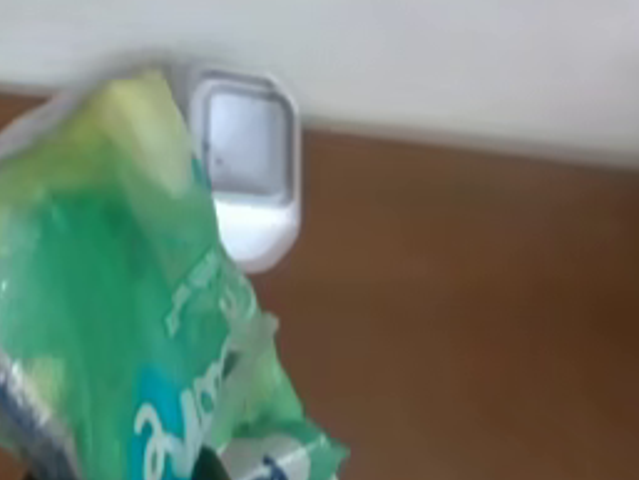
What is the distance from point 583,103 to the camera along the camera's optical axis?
79.4 centimetres

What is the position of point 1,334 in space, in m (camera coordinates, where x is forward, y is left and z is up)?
(0.069, 0.028, -0.009)

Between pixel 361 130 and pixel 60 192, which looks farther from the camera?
pixel 361 130

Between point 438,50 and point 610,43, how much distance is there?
0.473 feet

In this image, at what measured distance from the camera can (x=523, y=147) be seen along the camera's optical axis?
0.859 m

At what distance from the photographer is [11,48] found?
539mm

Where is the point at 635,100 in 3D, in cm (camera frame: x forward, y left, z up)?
(80.9, -27.8, 12.8)

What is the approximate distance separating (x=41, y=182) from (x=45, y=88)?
55.7 cm

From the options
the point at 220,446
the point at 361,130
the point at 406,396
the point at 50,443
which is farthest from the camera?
the point at 361,130

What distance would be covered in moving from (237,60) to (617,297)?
44.5 centimetres

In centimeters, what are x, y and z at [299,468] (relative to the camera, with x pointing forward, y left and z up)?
(11.0, 0.3, -3.0)

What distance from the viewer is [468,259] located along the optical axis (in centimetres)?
75.7

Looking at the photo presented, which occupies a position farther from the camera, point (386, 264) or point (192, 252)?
point (386, 264)

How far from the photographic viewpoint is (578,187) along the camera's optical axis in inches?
35.00

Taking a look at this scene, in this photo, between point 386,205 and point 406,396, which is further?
point 386,205

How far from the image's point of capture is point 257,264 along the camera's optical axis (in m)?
0.609

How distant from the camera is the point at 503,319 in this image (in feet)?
2.451

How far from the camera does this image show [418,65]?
67.9cm

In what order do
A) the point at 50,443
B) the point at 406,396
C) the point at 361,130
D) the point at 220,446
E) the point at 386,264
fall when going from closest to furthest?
1. the point at 50,443
2. the point at 220,446
3. the point at 406,396
4. the point at 386,264
5. the point at 361,130

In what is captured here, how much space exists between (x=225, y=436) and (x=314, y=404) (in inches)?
20.19

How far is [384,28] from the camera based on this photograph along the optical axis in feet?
2.044

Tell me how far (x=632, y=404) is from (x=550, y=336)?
0.305ft

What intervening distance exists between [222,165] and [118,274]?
1.595 ft
